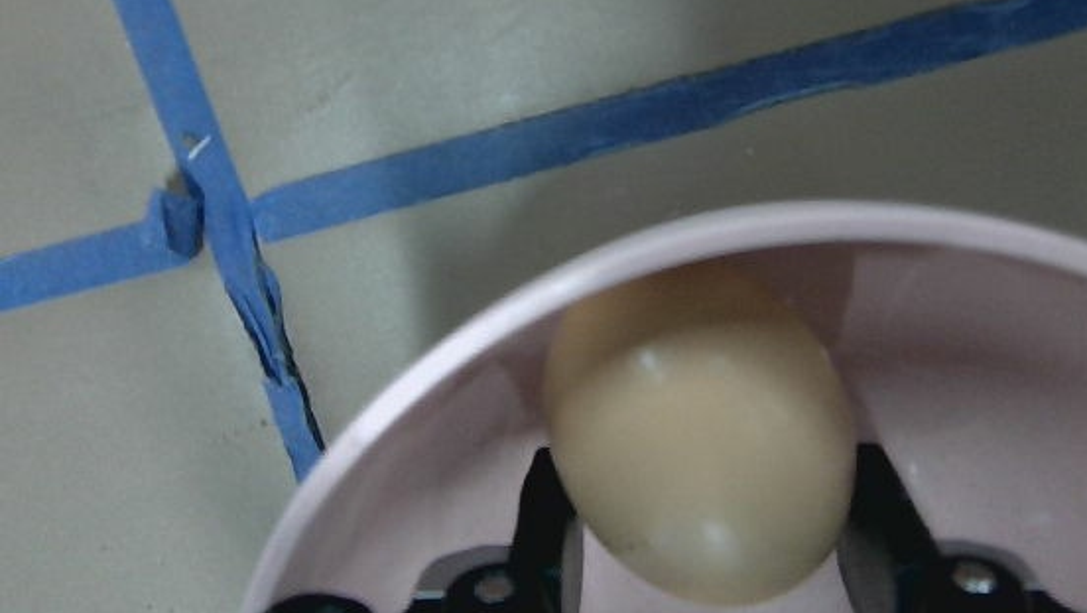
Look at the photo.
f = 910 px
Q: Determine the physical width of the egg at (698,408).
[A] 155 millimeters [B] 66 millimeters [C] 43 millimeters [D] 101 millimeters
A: [C]
